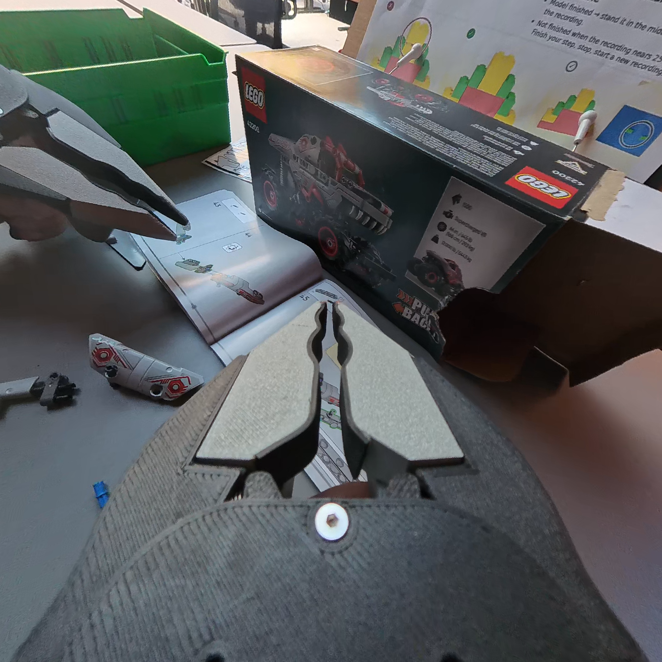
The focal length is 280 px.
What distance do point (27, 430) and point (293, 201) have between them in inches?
10.37

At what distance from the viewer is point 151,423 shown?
0.636 ft

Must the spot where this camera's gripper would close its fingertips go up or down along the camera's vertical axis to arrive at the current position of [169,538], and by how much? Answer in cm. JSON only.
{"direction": "down", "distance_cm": 4.9}

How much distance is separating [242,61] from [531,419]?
36.1 cm

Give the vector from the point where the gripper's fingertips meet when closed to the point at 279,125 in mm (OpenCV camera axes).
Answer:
(-40, -150, 69)

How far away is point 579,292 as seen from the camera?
21.1 cm

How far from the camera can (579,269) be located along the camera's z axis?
20.1 centimetres

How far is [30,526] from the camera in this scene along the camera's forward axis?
0.158 meters

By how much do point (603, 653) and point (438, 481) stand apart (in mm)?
29

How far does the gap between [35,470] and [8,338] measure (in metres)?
0.116

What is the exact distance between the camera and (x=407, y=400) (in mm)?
80

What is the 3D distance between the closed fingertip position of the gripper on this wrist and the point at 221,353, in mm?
113

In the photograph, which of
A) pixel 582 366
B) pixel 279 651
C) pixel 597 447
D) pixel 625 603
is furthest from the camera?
pixel 582 366

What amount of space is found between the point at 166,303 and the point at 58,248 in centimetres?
13.4

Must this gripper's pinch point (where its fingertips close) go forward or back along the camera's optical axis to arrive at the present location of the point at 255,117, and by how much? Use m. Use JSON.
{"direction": "forward", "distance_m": 0.083}

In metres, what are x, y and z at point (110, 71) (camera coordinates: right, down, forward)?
(-0.220, -0.260, 0.278)

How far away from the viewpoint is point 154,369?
7.89 inches

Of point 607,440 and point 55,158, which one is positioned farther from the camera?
point 607,440

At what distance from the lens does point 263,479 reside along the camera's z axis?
0.059 metres

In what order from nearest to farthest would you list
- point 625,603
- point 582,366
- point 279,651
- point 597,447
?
1. point 279,651
2. point 625,603
3. point 597,447
4. point 582,366

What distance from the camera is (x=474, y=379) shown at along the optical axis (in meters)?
0.239

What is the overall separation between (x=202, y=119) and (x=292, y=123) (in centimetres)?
24.6

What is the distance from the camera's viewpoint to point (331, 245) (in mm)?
260

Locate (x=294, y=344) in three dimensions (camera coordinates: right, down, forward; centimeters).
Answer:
(-1.3, 0.5, 10.2)

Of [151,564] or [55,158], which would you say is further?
[55,158]

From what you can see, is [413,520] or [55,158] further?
[55,158]

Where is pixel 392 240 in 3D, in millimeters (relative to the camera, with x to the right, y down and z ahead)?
(45, -67, 206)
